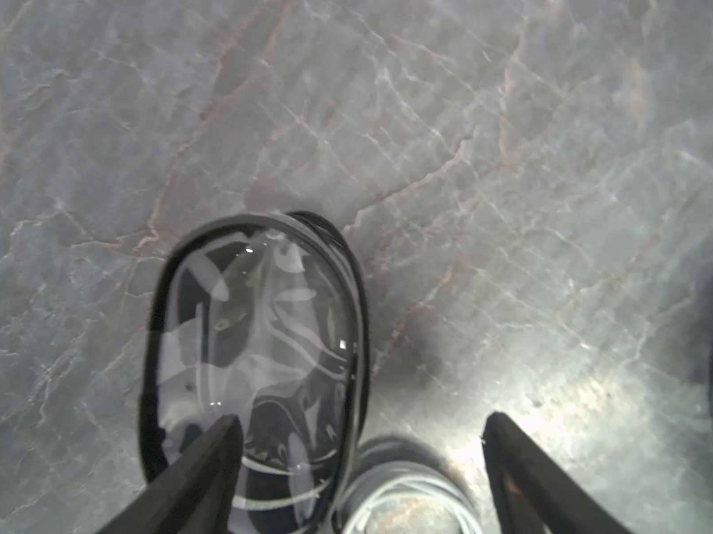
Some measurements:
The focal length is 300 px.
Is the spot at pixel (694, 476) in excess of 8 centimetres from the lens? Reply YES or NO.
YES
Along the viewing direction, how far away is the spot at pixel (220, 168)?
about 14 centimetres
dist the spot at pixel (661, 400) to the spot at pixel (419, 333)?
about 9 centimetres
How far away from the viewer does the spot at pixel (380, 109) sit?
about 13 centimetres
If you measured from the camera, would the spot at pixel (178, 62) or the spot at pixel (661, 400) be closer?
the spot at pixel (661, 400)
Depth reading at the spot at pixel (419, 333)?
about 13 centimetres
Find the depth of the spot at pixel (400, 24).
about 13 centimetres
